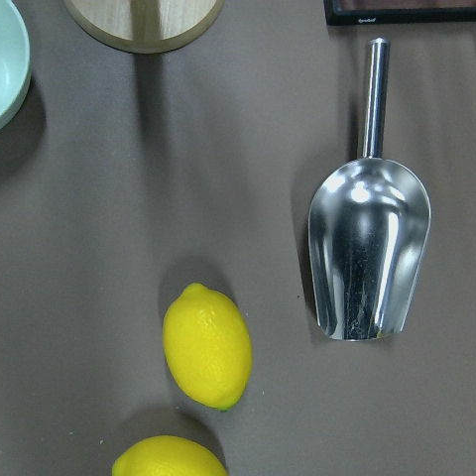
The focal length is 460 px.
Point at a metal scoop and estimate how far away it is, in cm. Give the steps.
Position in the image: (370, 213)
Edge pixels: (326, 180), (430, 207)
Apparent size = sqrt((430 - 326)**2 + (207 - 180)**2) = 107 px
Actual size ~ 8.4 cm
Distance from the camera = focal length * actual size / apparent size = 460 * 8.4 / 107 = 36.1 cm
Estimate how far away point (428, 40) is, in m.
0.42
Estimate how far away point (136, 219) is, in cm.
38.3
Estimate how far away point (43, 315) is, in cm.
36.9
